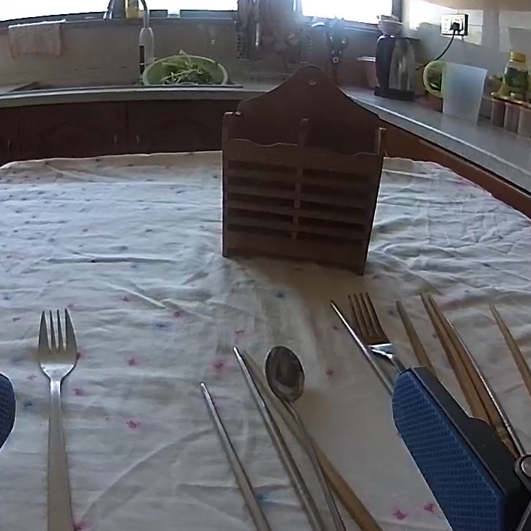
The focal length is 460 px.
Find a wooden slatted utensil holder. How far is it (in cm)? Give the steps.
Pixel: (301, 179)
Edges: (222, 155), (380, 176)
Apparent size = √((380 − 222)² + (176 − 155)²) = 159 px
Real size ≈ 14.4 cm
Distance from the camera = focal length × real size / apparent size = 460 × 14.4 / 159 = 41.7 cm
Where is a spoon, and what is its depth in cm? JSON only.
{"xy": [286, 372], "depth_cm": 27.1}
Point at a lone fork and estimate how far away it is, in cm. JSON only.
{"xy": [59, 420], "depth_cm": 24.6}
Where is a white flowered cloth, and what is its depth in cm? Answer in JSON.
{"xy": [148, 235], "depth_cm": 49.2}
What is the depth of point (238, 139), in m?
0.415
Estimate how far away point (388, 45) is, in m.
1.369
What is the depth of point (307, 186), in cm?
40.4
